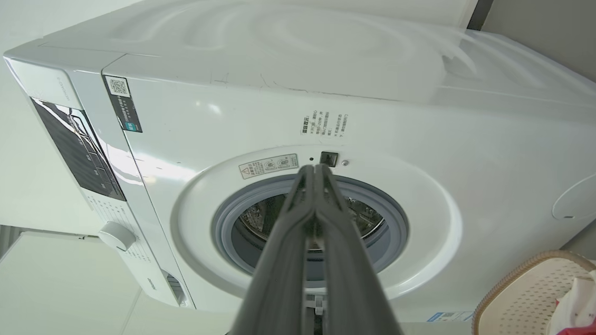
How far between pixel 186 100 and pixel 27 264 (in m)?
1.602

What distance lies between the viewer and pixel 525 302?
447 mm

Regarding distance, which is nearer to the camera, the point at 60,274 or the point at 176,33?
the point at 176,33

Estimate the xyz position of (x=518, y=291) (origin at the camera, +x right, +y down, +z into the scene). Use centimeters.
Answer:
(38.7, 21.9, 43.0)

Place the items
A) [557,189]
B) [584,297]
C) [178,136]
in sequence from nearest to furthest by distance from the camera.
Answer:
[178,136], [557,189], [584,297]

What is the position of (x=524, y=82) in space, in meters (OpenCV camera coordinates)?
(0.327, -0.122, 0.345)

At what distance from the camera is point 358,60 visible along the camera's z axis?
1.136 feet

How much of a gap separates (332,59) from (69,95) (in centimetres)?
30.4

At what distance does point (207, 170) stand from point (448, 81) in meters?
0.329

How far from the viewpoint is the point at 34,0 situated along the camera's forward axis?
715mm

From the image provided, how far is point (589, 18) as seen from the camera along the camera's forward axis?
1.373 feet

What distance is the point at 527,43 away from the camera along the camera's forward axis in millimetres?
563

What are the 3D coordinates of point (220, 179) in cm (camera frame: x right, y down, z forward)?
(-10.8, 1.7, 37.0)

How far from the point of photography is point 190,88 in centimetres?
26.2

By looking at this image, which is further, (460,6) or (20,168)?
(20,168)

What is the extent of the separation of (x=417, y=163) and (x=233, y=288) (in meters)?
0.485

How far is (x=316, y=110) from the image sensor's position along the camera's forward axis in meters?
0.271

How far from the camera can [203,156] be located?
0.320 metres

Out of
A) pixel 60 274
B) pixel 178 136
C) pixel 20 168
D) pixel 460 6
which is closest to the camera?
pixel 178 136

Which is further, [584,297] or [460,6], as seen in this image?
[460,6]

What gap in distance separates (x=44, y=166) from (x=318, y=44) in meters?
1.264

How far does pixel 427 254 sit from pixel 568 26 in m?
0.546

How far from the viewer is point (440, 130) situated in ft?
0.923
